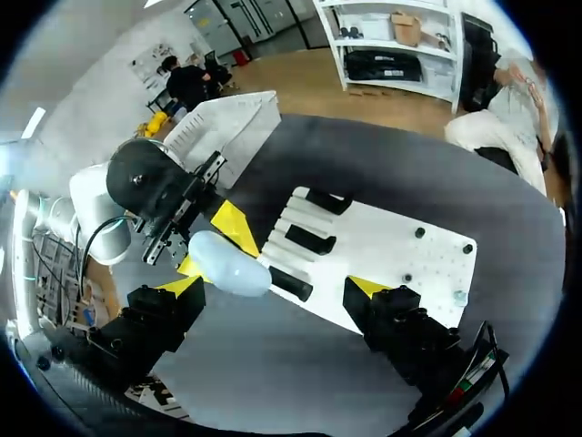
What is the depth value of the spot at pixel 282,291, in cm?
24.1
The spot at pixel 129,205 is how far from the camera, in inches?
5.8
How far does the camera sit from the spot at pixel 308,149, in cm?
34.8
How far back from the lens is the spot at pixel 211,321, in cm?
25.9
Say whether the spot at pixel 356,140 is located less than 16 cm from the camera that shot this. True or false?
false
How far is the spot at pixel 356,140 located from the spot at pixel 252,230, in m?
0.244
